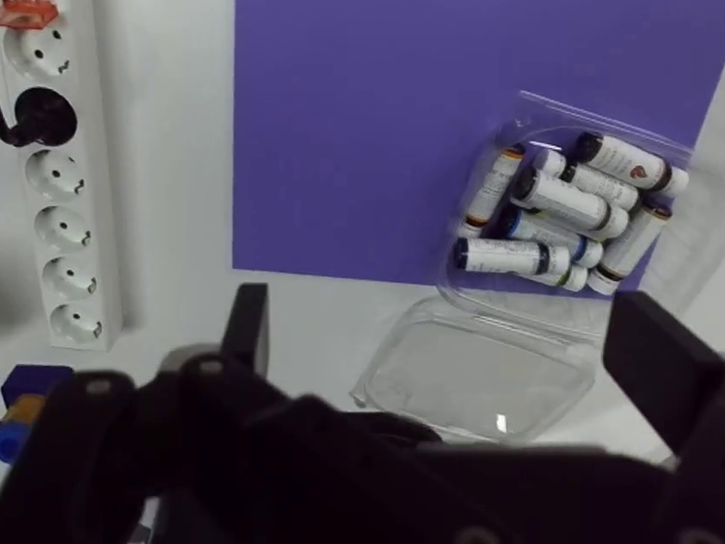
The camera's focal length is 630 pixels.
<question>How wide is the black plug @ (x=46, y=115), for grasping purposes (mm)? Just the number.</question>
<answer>37</answer>
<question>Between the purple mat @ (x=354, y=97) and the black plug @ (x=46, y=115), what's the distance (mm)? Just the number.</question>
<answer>202</answer>
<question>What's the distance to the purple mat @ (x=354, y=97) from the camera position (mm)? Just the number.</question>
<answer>439</answer>
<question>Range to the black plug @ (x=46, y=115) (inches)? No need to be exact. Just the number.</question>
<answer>16</answer>
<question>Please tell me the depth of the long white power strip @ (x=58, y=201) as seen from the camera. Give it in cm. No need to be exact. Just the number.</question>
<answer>44</answer>
